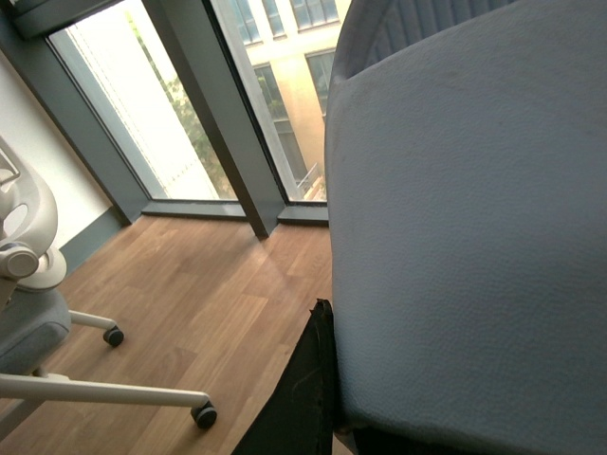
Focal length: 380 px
Operator: How much is the distance from the pale sole seen at (475, 218) to the spot at pixel (188, 249) in centimetres?
Robot: The 3D distance between the pale sole seen at (475, 218) and the spot at pixel (188, 249) comes to 145.7 cm.
Operator: What is the Euclidean distance between the spot at pixel (218, 372) and the spot at pixel (370, 155) in centimetres?
Robot: Straight-line distance, the spot at pixel (218, 372) to the spot at pixel (370, 155): 97.2 cm.
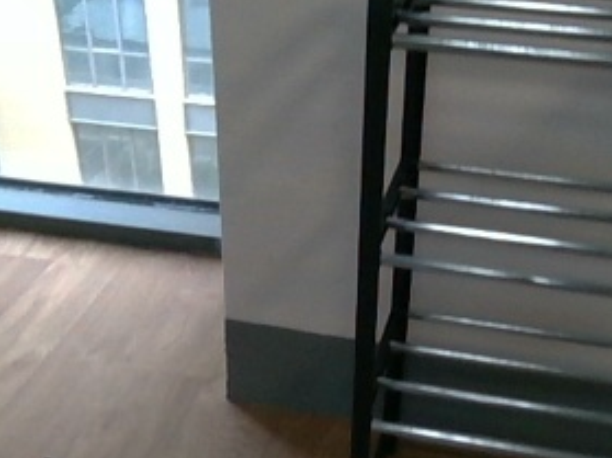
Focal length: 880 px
Operator: How much is the distance from the rack seen at (369, 277) to the spot at pixel (209, 340) in centimetres?
Robot: The 3D distance between the rack seen at (369, 277) and the spot at pixel (209, 340) comes to 49.4 cm.
Operator: What is the Euclidean distance between the spot at pixel (244, 145) and the spot at pixel (323, 421) in centimetres?
Robot: Straight-line distance, the spot at pixel (244, 145) to the spot at pixel (323, 421): 30.6 cm.
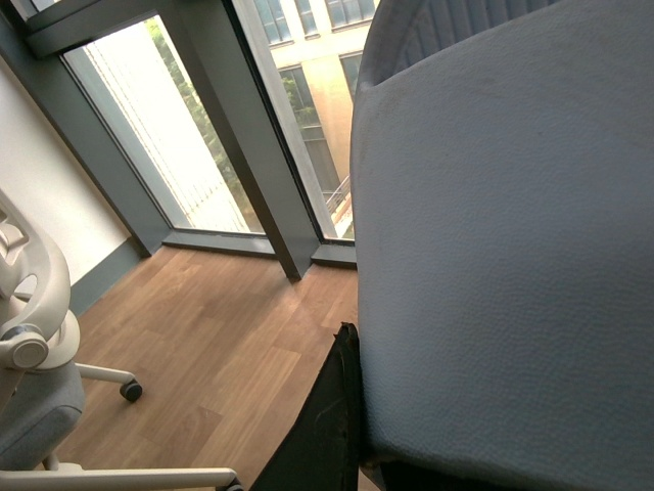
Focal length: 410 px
Operator: How much is the distance from the spot at pixel (503, 69) to the spot at pixel (292, 343) in centimetres?
Robot: The 3D distance between the spot at pixel (503, 69) and the spot at pixel (292, 343) comes to 103.4 cm.
Operator: What is the Euclidean distance between the spot at pixel (534, 294) and the spot at pixel (251, 326) in centimetres?
Robot: Straight-line distance, the spot at pixel (534, 294) to the spot at pixel (251, 326): 114.2 cm.
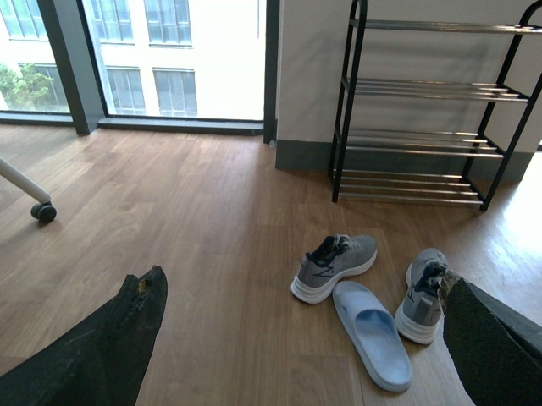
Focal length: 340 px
Operator: How much is the distance from the spot at pixel (176, 21) to the small caster wheel seen at (44, 211) in centimetres?
Robot: The 3D distance between the spot at pixel (176, 21) and the small caster wheel seen at (44, 211) comes to 107.0 cm.
Operator: What is the Euclidean distance between the spot at pixel (250, 170) and the spot at pixel (134, 279) in centimetres?
Robot: Straight-line distance, the spot at pixel (250, 170) to the spot at pixel (134, 279): 120.0 cm.
